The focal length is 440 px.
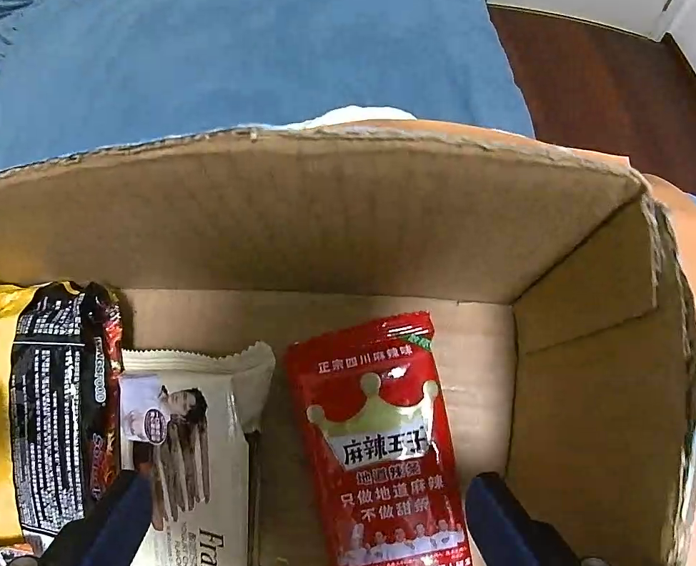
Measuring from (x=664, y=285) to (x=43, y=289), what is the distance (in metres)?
0.22

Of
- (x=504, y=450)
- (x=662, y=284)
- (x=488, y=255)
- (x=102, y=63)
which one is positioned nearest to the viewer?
(x=662, y=284)

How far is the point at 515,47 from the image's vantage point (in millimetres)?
1261

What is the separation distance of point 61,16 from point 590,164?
1.21 metres

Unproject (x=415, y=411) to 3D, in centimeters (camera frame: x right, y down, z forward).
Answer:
(2.6, 4.7, 15.8)

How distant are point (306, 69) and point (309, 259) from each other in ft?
2.04

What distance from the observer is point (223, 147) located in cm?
8.7

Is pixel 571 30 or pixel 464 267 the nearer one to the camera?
pixel 464 267

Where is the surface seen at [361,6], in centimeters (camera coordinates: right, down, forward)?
(3.6, -52.1, 70.8)

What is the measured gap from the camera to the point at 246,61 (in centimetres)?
67.8

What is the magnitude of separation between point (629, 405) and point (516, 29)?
63.67 inches

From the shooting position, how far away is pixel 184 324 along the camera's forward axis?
0.18 meters

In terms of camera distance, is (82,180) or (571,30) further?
(571,30)

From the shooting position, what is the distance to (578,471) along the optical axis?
109 millimetres

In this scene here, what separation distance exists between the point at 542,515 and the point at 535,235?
92 mm

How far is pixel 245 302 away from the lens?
18.2cm

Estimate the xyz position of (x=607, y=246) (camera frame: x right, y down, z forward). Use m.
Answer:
(0.067, -0.012, 0.100)

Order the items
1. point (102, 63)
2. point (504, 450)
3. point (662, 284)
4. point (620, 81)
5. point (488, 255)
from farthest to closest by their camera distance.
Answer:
point (620, 81), point (102, 63), point (504, 450), point (488, 255), point (662, 284)

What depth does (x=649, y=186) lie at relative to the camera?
0.266ft

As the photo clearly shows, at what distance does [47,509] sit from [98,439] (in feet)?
0.14

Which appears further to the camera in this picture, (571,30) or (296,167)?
(571,30)

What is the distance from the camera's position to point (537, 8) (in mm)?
1327

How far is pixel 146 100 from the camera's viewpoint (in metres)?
0.67
